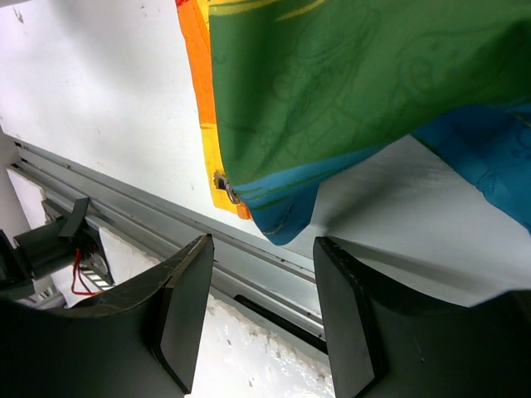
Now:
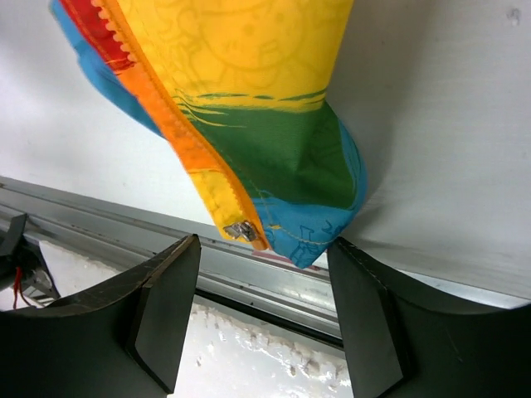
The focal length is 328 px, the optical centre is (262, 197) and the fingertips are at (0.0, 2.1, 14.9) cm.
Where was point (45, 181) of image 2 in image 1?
[110, 170]
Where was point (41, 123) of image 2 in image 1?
[111, 113]
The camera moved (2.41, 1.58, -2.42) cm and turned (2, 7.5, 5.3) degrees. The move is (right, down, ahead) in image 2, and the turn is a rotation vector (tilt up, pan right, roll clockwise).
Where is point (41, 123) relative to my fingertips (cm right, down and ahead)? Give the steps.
In image 1: (111, 113)
Lens distortion: small
With the camera's turn undone = (111, 113) rotated by (-2, -7.5, -5.3) degrees = (50, 137)
Disparity in y = 137 - 123 = 14 px
Pixels from centre = 137 - 197 = -60 px
Depth = (focal length * move down - pixels from centre * move ahead) / disparity = (328 * 1.58 - (-60) * (-2.42)) / 14 = (518.24 - 145.2) / 14 = 373.04 / 14 = 26.6 cm
Right of the camera: about -18.2 cm
Down from the camera: about -6.1 cm
Offset = (right, down, depth) - fingertips = (-18.2, -6.1, 26.6) - (0.0, 2.1, 14.9) = (-18.2, -8.2, 11.7) cm
Between the fingers? no
